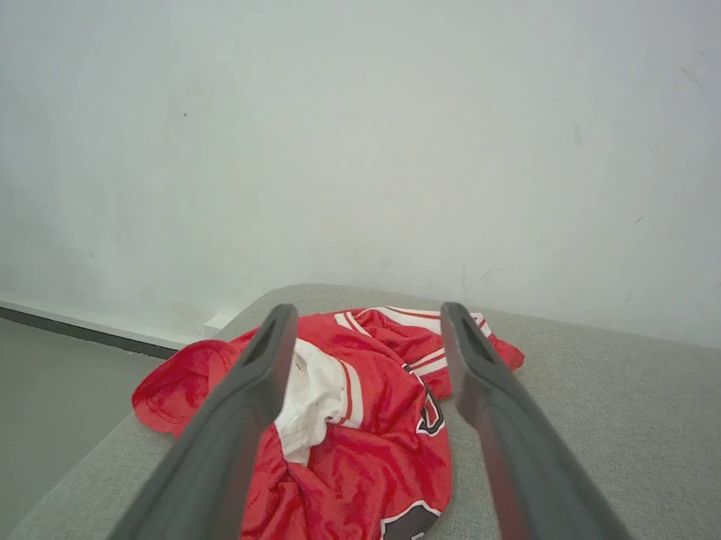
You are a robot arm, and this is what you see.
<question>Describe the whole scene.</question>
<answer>A crumpled red garment with white and black trim lies on a grey surface, with some white fabric showing in its folds. A plain pale wall rises behind it. Two blurry grey gripper fingers reach in from the bottom of the view.</answer>
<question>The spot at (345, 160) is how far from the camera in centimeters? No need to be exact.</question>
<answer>62 centimeters</answer>
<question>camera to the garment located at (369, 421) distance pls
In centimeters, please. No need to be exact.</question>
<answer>27 centimeters</answer>
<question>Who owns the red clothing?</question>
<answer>Can't tell from the photo.</answer>
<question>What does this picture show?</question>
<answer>It shows a robot gripper's two fingers in front of a rumpled red and white piece of clothing on a grey surface by a pale wall.</answer>
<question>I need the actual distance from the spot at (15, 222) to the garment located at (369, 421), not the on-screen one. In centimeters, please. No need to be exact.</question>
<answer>108 centimeters</answer>
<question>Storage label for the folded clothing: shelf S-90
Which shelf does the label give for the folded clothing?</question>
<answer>The label gives shelf S-90.</answer>
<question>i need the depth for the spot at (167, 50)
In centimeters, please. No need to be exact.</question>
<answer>62 centimeters</answer>
